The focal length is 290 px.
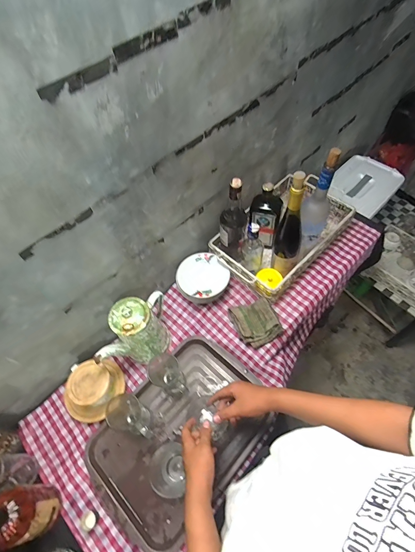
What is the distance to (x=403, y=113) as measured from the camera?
151.7 centimetres

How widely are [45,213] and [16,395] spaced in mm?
500

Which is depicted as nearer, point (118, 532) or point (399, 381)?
point (118, 532)

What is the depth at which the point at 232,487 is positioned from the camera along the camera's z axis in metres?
0.583

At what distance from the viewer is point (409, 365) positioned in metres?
1.506

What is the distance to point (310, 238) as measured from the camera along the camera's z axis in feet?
2.656

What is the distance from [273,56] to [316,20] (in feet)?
0.480

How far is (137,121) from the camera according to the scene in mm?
509

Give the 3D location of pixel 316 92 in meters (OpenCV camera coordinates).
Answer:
(0.328, -0.555, 0.880)

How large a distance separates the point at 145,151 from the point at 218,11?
0.844 feet

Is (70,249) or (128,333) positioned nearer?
(70,249)

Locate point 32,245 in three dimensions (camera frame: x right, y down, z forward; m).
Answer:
(-0.307, -0.054, 0.503)

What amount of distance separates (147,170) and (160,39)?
21.4 cm

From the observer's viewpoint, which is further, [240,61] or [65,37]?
[240,61]

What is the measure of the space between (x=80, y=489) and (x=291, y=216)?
2.723 feet

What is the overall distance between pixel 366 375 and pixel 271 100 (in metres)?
1.363

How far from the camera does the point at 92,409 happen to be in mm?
719

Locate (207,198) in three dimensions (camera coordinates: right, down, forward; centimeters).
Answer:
(-0.1, -21.3, 78.9)

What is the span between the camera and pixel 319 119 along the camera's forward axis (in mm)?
1005

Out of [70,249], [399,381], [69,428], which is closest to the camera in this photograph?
[70,249]

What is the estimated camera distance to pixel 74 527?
0.637 metres

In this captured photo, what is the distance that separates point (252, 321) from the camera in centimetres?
81.9

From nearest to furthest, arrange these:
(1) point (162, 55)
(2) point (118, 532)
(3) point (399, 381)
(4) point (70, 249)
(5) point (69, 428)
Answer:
1. (1) point (162, 55)
2. (4) point (70, 249)
3. (2) point (118, 532)
4. (5) point (69, 428)
5. (3) point (399, 381)
